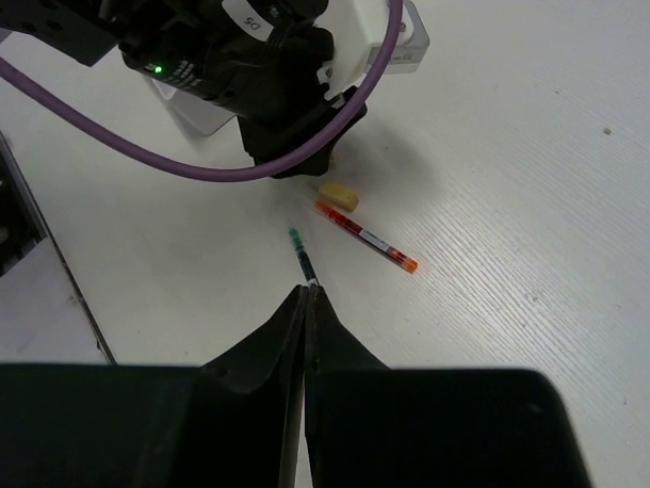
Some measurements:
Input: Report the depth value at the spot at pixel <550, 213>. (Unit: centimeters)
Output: 34.2 cm
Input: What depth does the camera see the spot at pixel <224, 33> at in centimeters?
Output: 21.3 cm
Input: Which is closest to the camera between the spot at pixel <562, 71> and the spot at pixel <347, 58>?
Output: The spot at pixel <347, 58>
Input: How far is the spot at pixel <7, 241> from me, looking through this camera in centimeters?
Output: 50.2 cm
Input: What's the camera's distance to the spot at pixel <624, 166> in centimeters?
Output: 33.7 cm
